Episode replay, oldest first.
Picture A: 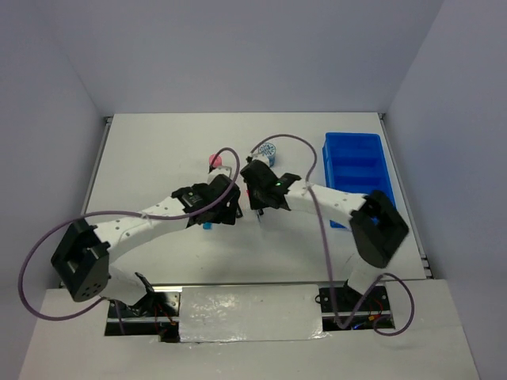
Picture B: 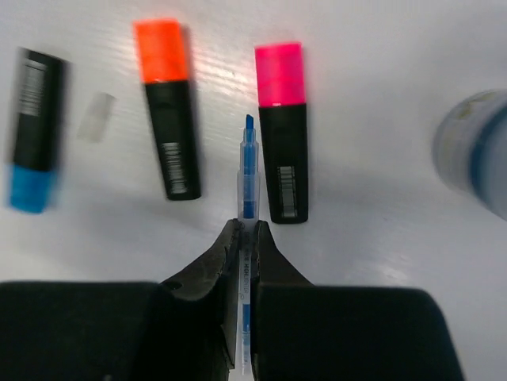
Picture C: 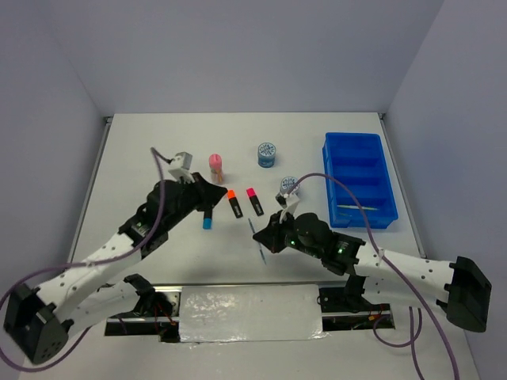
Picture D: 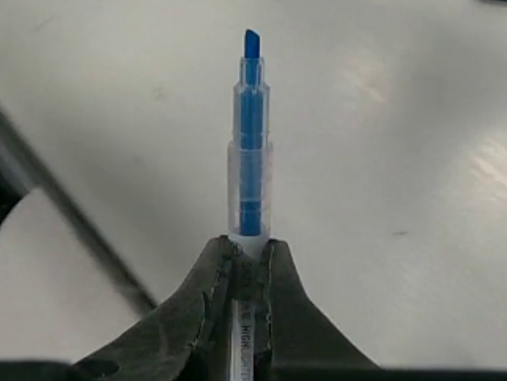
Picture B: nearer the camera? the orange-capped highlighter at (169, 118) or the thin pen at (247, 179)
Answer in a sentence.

That would be the thin pen.

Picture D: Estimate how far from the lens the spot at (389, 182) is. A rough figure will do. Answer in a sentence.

It's about 27 centimeters away.

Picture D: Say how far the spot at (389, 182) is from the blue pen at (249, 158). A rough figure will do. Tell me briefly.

Estimated: 16 centimeters.

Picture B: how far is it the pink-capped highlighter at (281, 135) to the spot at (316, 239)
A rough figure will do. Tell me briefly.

Roughly 8 centimeters.

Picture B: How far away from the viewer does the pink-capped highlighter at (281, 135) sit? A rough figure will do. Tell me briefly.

Roughly 18 centimeters.

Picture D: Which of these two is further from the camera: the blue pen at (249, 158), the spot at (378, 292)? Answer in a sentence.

The spot at (378, 292) is further away.

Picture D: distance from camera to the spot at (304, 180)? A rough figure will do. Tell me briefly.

30 centimeters.

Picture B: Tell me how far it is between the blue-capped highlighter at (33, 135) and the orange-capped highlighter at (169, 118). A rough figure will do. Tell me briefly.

About 9 centimeters, straight-line.

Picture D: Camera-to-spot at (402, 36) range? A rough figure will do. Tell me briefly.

28 centimeters from the camera.

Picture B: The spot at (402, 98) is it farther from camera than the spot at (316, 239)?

no

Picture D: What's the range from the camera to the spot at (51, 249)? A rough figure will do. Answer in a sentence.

Its depth is about 37 centimeters.

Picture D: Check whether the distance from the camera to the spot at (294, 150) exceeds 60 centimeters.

no

